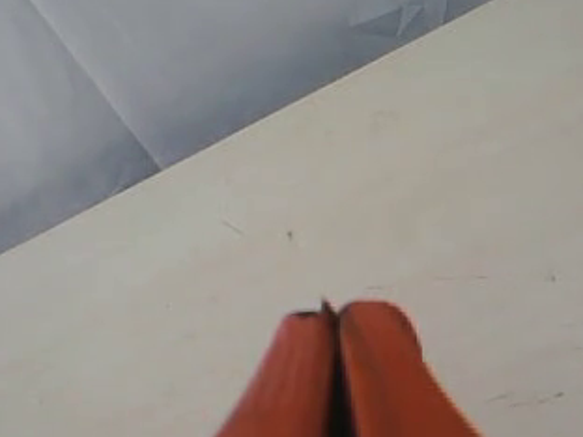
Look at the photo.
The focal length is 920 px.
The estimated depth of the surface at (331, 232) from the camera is 540 mm.
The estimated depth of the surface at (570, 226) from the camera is 441 mm.
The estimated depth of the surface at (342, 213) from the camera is 549 mm.
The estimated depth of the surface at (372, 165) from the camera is 575 mm.
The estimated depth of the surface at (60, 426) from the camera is 523 mm.
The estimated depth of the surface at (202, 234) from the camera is 612 mm.
